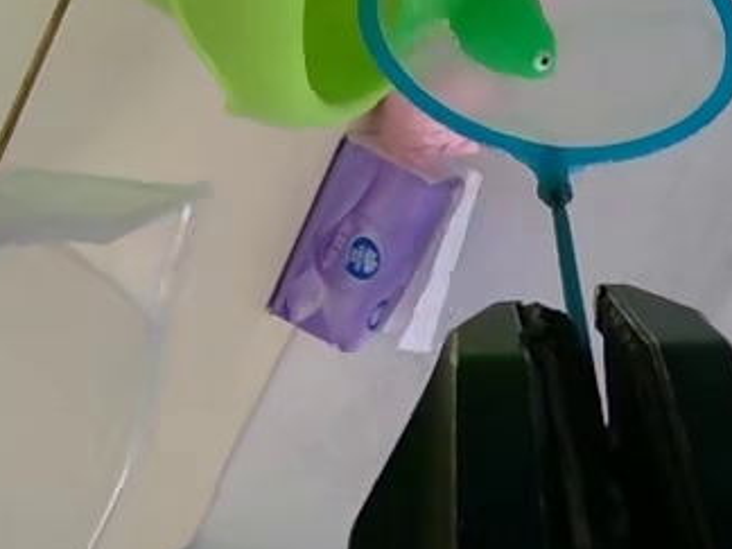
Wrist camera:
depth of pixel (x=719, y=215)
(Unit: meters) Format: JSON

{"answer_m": 0.559}

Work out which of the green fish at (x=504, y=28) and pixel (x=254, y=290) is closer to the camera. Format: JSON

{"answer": "green fish at (x=504, y=28)"}

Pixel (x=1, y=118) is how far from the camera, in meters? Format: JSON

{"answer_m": 0.250}

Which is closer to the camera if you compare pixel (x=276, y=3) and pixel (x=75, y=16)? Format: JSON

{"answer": "pixel (x=276, y=3)"}

